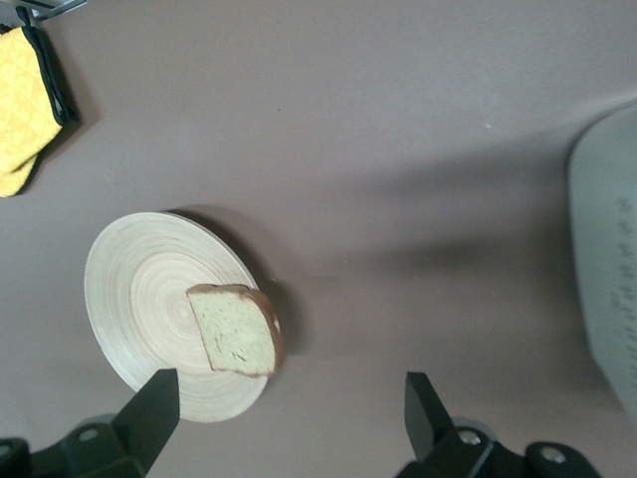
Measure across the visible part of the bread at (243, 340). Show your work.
Actual size ≈ 11.5 cm
Edges: (225, 285), (256, 377)
Size in the image = √((256 - 225)² + (377 - 285)²) = 97 px
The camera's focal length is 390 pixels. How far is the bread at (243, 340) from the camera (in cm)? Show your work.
Depth = focal length × actual size / size in the image = 390 × 11.5 / 97 = 46.2 cm
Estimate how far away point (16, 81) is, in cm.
51.7
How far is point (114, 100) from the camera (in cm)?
49.8
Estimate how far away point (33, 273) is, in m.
0.65
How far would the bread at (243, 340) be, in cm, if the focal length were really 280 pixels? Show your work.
Depth = focal length × actual size / size in the image = 280 × 11.5 / 97 = 33.2 cm
